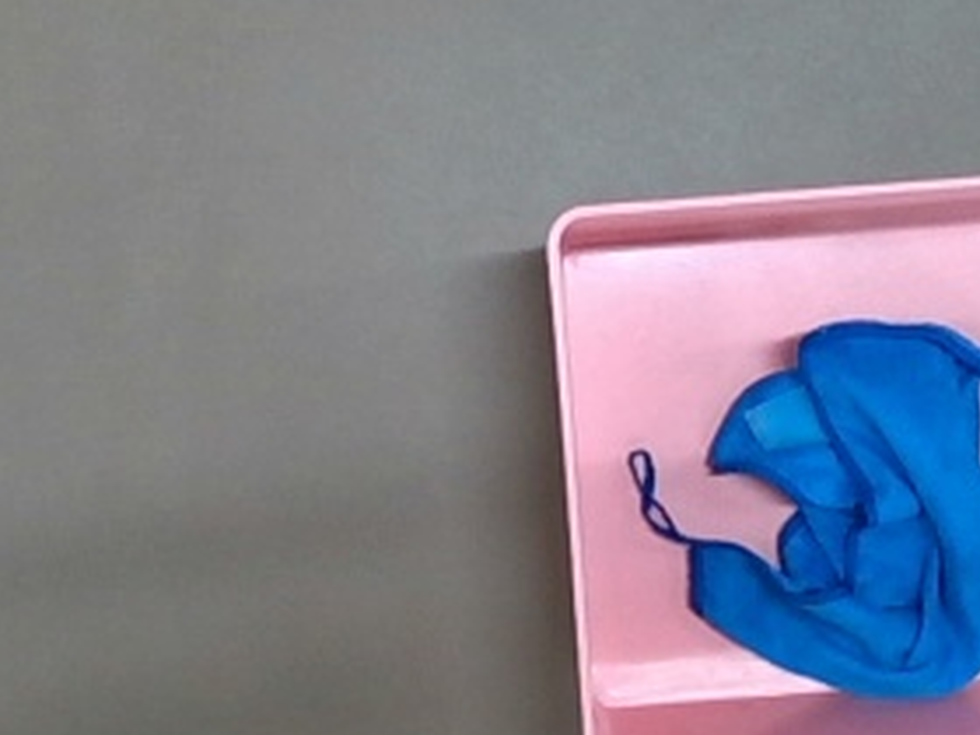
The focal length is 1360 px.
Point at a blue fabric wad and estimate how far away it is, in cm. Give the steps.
Position in the image: (876, 600)
Endpoints: (819, 330), (819, 680)
Size in pixels = 680 - 330 = 350 px
Real size ≈ 16.0 cm
Distance = focal length × real size / size in pixels = 1360 × 16.0 / 350 = 62.2 cm
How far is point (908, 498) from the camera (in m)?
0.599
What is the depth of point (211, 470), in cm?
63.5
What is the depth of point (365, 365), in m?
0.626
